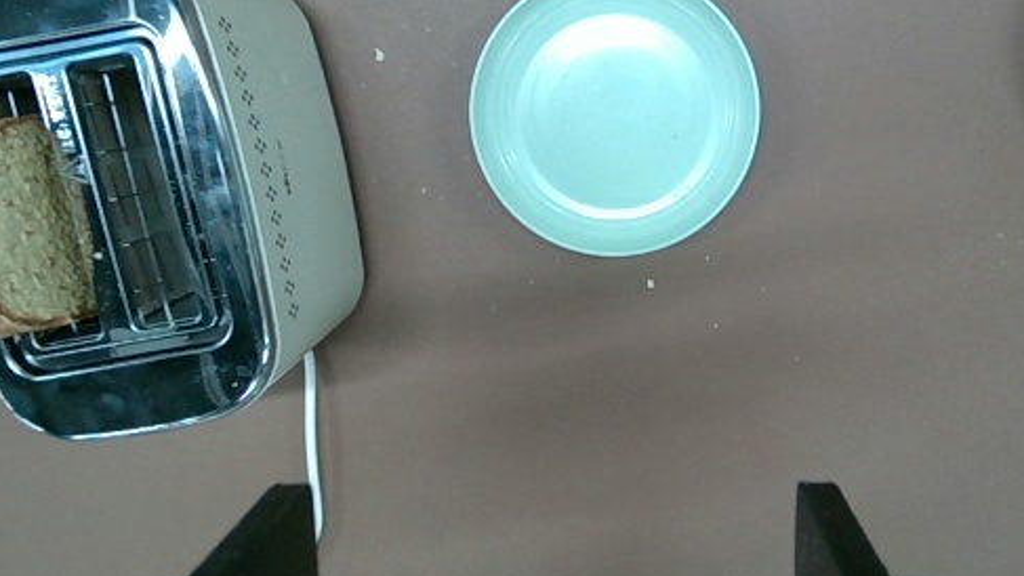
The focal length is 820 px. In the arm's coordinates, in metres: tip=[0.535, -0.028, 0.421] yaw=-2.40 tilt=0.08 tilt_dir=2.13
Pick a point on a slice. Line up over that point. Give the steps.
Slice: pixel (11, 244)
Where the gripper would land: (604, 181)
Error right in the image: about -0.280 m
Error up in the image: about 0.003 m
Image right, in the arm's axes = (cos(yaw), sin(yaw)) = (cos(-2.40), sin(-2.40)) = (-0.737, -0.675)
Image up, in the arm's axes = (-sin(yaw), cos(yaw)) = (0.675, -0.737)
Move = error right * image right + error up * image up = -0.280 * (-0.737, -0.675) + 0.003 * (0.675, -0.737) = (0.208, 0.187) m
Target = tip + move = (0.535, -0.028) + (0.208, 0.187) = (0.743, 0.159) m
Length of the move = sqrt(0.208^2 + 0.187^2) = 0.280 m
Lined up already (within 0.02 m)? 0.280 >= 0.02, so no
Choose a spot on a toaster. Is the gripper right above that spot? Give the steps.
Toaster: pixel (175, 83)
Where the gripper would land: (604, 181)
Error right in the image: about -0.206 m
Error up in the image: about 0.079 m
Image right, in the arm's axes = (cos(yaw), sin(yaw)) = (cos(-2.40), sin(-2.40)) = (-0.737, -0.675)
Image up, in the arm's axes = (-sin(yaw), cos(yaw)) = (0.675, -0.737)
Move = error right * image right + error up * image up = -0.206 * (-0.737, -0.675) + 0.079 * (0.675, -0.737) = (0.205, 0.081) m
Target = tip + move = (0.535, -0.028) + (0.205, 0.081) = (0.740, 0.053) m
Length of the move = sqrt(0.205^2 + 0.081^2) = 0.220 m
Lined up (within 0.02 m)? 0.220 >= 0.02, so no
